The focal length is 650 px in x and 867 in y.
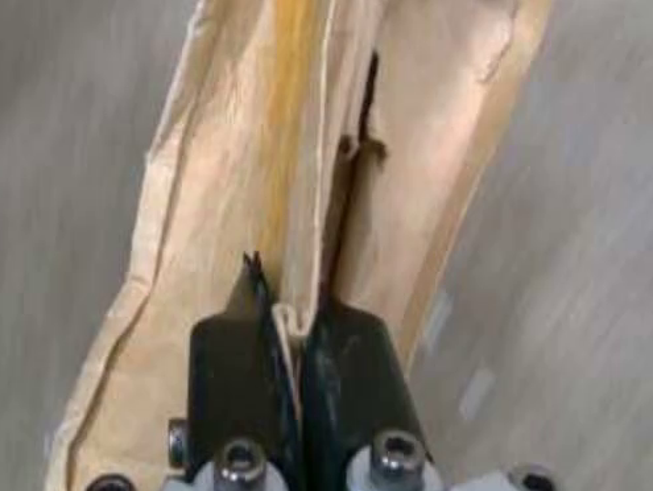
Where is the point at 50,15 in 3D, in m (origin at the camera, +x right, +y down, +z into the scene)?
(-0.165, -0.104, 0.370)

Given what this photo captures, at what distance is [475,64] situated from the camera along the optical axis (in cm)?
15.0

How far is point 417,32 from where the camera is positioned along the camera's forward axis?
14.5 cm

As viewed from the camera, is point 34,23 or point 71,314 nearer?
point 71,314

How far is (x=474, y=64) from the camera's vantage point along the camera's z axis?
15.0 centimetres

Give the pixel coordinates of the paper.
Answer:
(319, 94)

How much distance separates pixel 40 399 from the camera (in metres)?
0.261

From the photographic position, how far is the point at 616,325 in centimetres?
27.5

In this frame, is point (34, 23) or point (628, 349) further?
point (34, 23)

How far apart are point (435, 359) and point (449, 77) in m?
0.137

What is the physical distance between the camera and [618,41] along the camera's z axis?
0.345 m

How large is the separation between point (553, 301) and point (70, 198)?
0.223 m

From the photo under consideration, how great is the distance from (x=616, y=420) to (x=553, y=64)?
0.140m

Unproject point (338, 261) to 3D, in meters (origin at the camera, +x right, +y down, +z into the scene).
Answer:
(0.002, 0.003, 0.140)

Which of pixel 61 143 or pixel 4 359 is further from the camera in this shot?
pixel 61 143

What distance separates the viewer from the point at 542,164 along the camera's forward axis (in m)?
0.312

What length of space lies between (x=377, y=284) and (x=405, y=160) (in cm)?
2.1

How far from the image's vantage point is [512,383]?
26.4 centimetres
